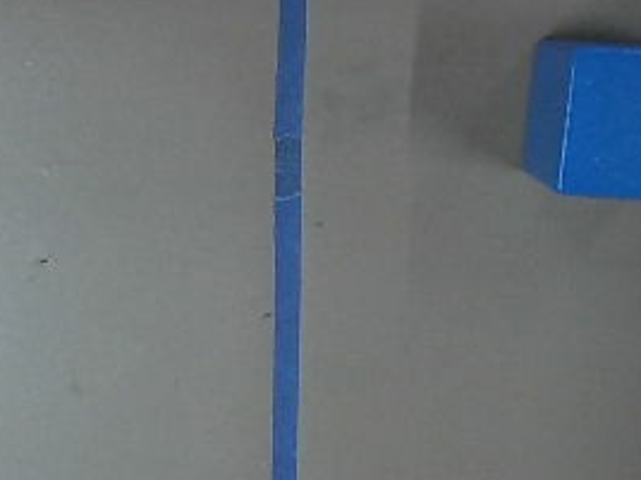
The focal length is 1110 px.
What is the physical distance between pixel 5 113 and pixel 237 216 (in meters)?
0.094

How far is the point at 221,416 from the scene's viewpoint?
17.33 inches

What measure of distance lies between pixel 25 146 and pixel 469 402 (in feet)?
0.656

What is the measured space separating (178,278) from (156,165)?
44mm

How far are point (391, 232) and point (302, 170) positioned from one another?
0.137 feet

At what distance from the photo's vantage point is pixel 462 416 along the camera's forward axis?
0.447 meters

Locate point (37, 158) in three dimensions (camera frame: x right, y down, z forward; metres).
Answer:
(-0.106, -0.030, 0.414)

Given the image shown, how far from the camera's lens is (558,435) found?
17.76 inches

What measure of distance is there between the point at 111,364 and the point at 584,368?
0.188 m

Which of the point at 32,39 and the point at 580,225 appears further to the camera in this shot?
the point at 580,225

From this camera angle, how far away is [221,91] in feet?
1.357

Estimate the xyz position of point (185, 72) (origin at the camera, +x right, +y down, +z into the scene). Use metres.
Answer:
(-0.050, -0.062, 0.411)

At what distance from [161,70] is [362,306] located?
11.8cm

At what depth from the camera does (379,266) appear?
431mm

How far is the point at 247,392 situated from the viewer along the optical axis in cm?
43.9

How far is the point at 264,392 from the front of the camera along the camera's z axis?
0.439 meters

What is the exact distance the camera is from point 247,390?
17.27 inches

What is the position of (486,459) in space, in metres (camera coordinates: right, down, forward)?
(0.067, 0.089, 0.451)

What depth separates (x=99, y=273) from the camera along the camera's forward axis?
0.425 meters

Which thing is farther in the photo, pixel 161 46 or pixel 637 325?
pixel 637 325

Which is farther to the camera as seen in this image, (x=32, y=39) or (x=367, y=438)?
(x=367, y=438)
